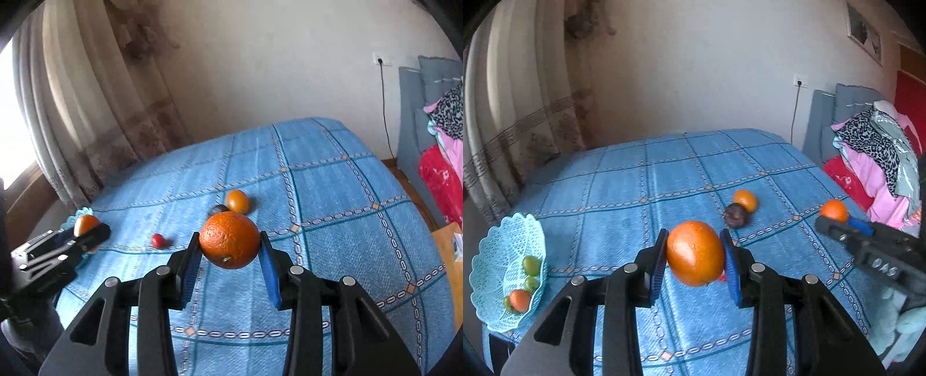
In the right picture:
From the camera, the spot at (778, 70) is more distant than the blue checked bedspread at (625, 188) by 0.674 m.
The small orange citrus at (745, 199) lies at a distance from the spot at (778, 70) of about 1.275 m.
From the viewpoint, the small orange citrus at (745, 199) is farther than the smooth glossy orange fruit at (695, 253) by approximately 0.196 m.
